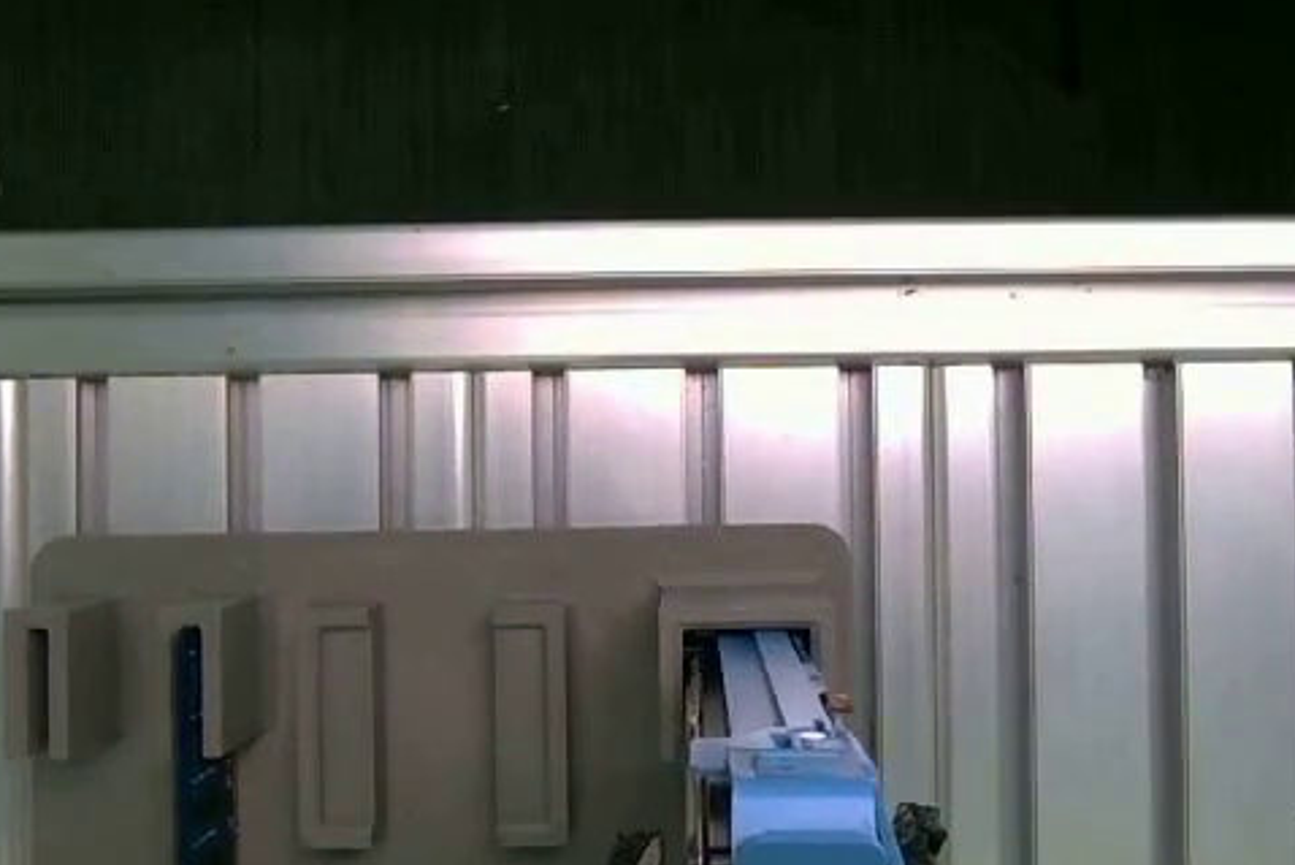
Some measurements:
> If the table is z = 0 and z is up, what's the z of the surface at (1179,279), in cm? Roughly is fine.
about 0cm
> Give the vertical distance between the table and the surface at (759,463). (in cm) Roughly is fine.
about 0cm
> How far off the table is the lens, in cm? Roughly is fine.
about 28cm
